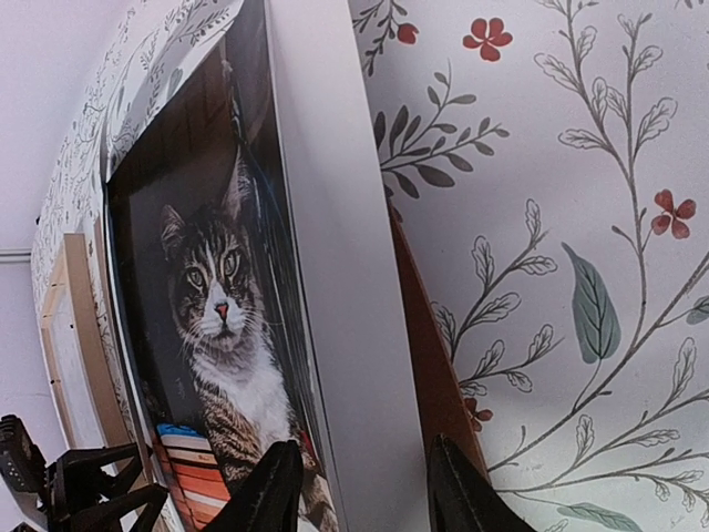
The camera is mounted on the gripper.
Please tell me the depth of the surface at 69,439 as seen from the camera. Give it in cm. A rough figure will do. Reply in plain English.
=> Roughly 47 centimetres from the viewpoint.
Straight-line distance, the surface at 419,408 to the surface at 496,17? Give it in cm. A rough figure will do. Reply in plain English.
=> That's roughly 14 centimetres.
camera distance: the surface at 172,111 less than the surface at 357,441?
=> Nope
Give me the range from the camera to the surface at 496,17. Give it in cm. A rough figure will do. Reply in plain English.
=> Around 10 centimetres.
